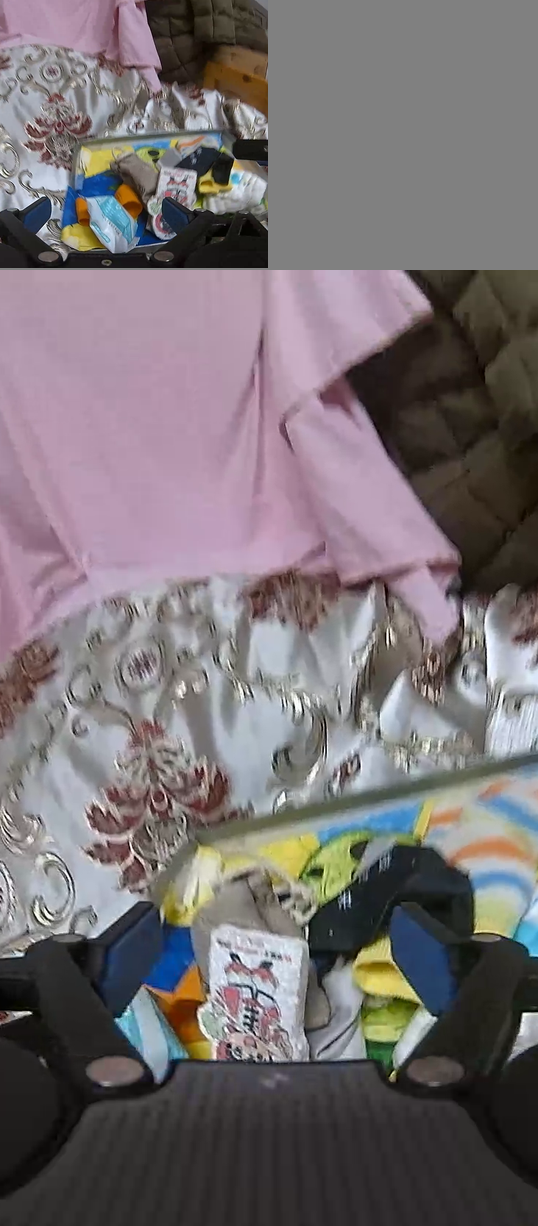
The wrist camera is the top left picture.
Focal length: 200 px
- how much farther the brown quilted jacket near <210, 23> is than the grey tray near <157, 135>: 7 cm
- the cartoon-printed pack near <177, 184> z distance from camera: 25 cm
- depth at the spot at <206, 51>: 61 cm
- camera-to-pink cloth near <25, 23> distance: 62 cm
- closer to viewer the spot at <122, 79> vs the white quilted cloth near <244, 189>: the white quilted cloth near <244, 189>
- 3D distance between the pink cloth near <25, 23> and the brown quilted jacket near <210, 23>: 67 cm
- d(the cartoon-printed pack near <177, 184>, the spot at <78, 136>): 27 cm
